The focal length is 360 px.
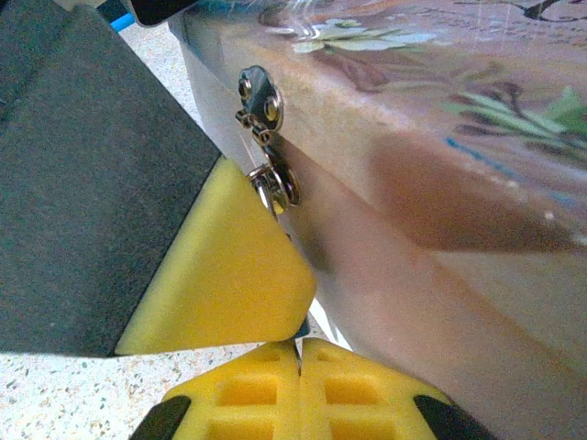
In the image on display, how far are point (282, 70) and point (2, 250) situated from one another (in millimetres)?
55

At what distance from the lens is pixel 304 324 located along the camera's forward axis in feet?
0.261

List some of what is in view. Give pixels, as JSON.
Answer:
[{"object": "clasp", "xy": [262, 96]}]

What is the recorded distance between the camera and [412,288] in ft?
0.207

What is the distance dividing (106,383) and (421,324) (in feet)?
0.612

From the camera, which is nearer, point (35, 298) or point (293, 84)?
point (35, 298)

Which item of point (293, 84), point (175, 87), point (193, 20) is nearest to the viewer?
point (293, 84)

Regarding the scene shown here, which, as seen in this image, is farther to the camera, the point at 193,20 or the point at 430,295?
the point at 193,20

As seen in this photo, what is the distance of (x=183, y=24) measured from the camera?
125mm

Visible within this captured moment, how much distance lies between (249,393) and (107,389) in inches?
6.03

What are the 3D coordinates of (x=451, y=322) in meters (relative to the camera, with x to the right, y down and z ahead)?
(0.025, 0.016, 0.058)

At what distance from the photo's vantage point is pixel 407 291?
2.55 inches

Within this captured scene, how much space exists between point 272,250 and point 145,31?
514mm

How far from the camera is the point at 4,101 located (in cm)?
4.7

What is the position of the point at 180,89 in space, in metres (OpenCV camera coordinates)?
(-0.114, -0.133, 0.354)

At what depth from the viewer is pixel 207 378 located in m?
0.070

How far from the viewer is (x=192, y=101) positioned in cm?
33.4

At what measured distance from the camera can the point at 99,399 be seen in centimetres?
18.5
